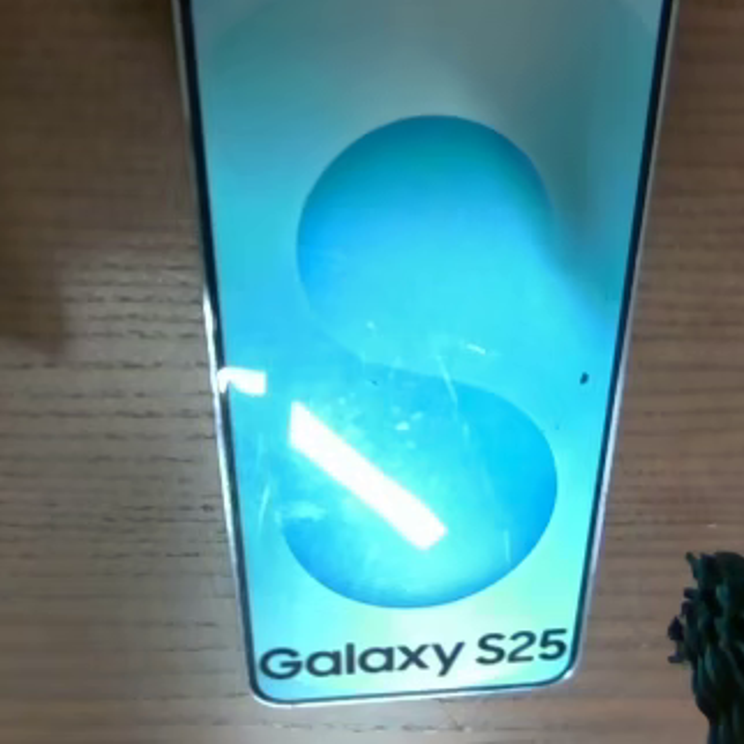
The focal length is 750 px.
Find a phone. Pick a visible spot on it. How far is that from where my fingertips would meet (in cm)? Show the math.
Where the fingertips would meet: pixel (309, 595), depth ≈ 9.5 cm
Phone: pixel (426, 51), depth ≈ 10.5 cm
Forward = object depth − fingertip depth = 10.5 − 9.5 = 1.0 cm
Right of the fingertips ≈ 1.6 cm
Down from the fingertips ≈ -7.3 cm
Distance = √(forward² + right² + down²) = √(1.0² + 1.6² + (-7.3)²) = 7.5 cm
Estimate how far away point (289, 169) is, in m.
0.109
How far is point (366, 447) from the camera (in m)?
0.128
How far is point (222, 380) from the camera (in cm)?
12.3
